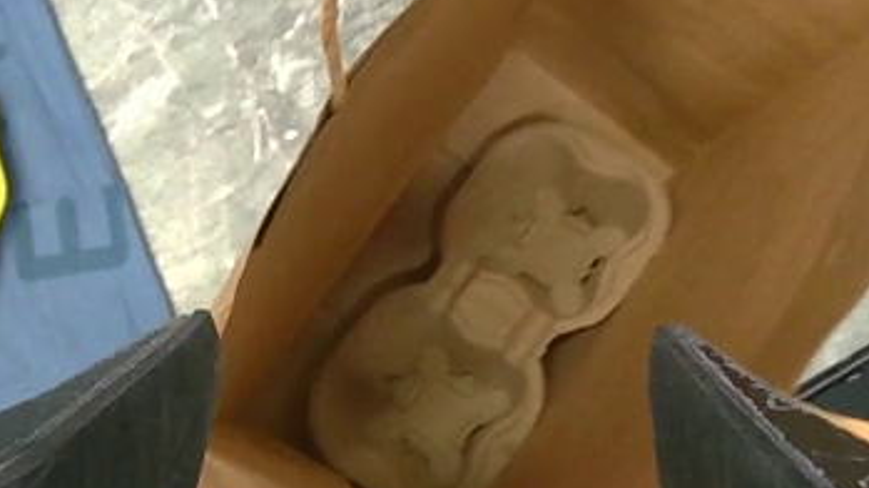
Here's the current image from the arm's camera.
With respect to the gripper tips, the lateral displacement of the brown paper bag at pixel 768,8 is 119 mm to the right.
For the fingertips to be even with the brown paper bag at pixel 768,8, the arm must advance 226 mm.
